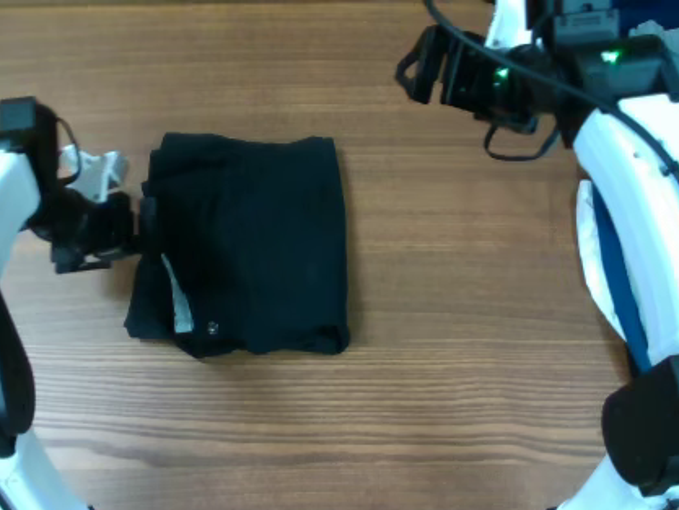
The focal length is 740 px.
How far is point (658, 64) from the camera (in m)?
0.508
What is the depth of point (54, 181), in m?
0.698
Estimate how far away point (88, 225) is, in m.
0.784
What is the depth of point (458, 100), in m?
0.667
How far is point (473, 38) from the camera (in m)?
0.659
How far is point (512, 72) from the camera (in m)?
0.622
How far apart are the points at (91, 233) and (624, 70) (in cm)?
53.3
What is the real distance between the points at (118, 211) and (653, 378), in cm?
56.3
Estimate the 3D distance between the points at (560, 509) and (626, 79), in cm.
38.6
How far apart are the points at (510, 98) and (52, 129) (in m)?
0.454
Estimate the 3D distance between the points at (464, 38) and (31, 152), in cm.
39.8
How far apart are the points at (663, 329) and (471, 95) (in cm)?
30.2
